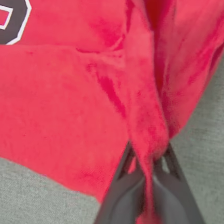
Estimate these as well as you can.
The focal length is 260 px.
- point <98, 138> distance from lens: 15.6 cm
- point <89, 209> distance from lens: 16.5 cm
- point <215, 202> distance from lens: 13.3 cm
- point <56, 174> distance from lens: 17.3 cm
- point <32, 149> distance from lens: 17.9 cm
